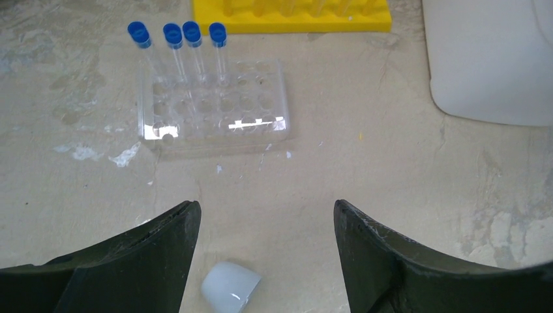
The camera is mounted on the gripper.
Does pixel x=229, y=208 lie farther from the camera than pixel x=436, y=135? Yes or no?
No

Give the depth of pixel x=338, y=164 relative to the camera. (Unit: cm)
29.6 cm

Checking: how far is pixel x=60, y=147 from my camera right now, in cm?
25.3 cm

Estimate the distance from the camera to pixel x=540, y=89. (Unit: cm)
25.5 cm

How far back from the lens is pixel x=317, y=277, in cm?
26.6 cm

please estimate depth for pixel x=355, y=231
(Unit: cm)
10.8 cm

